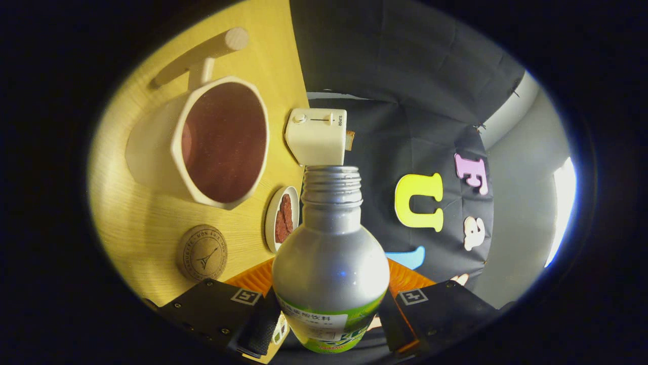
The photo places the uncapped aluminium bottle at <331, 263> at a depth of 67 millimetres.
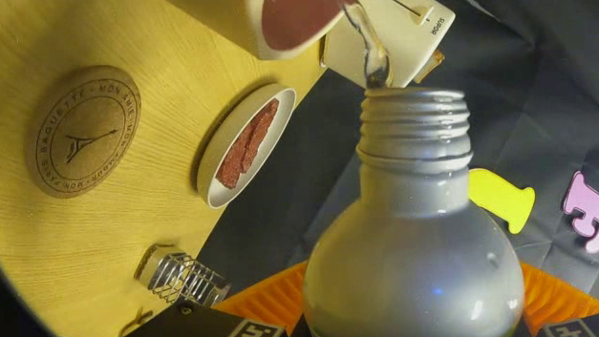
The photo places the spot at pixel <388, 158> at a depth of 73 millimetres.
